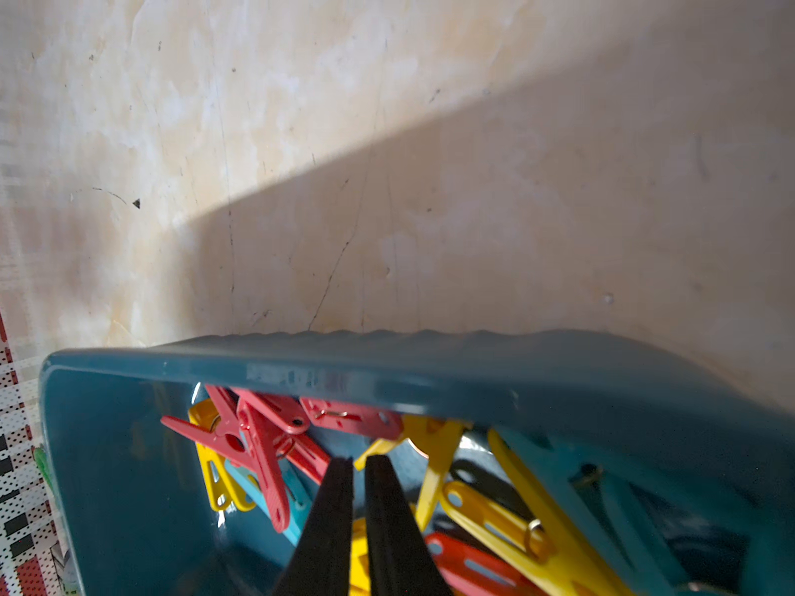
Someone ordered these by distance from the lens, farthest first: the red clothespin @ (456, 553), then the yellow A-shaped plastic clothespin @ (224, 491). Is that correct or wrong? Wrong
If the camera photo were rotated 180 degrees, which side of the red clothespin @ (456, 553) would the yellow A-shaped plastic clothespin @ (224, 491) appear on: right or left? Right
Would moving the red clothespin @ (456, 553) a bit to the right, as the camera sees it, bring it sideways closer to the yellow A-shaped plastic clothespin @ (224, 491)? No
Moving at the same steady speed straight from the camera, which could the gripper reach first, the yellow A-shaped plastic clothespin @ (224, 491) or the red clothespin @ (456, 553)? The red clothespin
